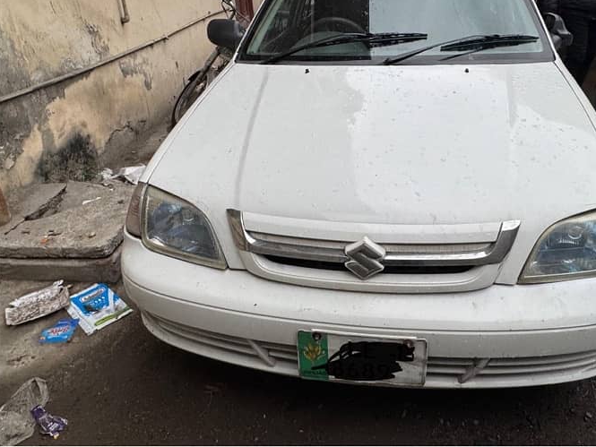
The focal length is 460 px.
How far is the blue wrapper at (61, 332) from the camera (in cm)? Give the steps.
Endpoints: (41, 332), (76, 329)
Actual size ≈ 16.3 cm
Apparent size = sqrt((76 - 41)^2 + (332 - 329)^2) = 35 px
Depth = focal length * actual size / apparent size = 460 * 16.3 / 35 = 214.2 cm
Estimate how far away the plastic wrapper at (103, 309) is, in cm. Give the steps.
Endpoints: (72, 319), (118, 295)
Actual size ≈ 25.5 cm
Apparent size = sqrt((118 - 72)^2 + (319 - 295)^2) = 52 px
Depth = focal length * actual size / apparent size = 460 * 25.5 / 52 = 225.6 cm
